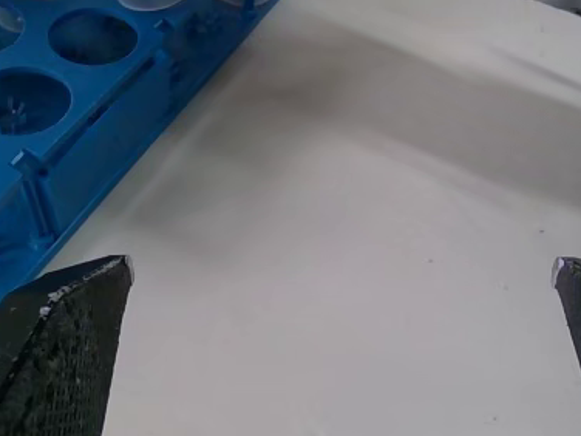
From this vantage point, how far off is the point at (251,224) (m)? 0.223 m.
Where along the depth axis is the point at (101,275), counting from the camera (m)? 0.087 m.
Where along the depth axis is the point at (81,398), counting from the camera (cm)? 7.8 cm.
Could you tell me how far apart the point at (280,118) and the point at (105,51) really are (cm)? 7.6 cm.
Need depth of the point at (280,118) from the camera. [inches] 10.1 in.
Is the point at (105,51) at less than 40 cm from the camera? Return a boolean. True
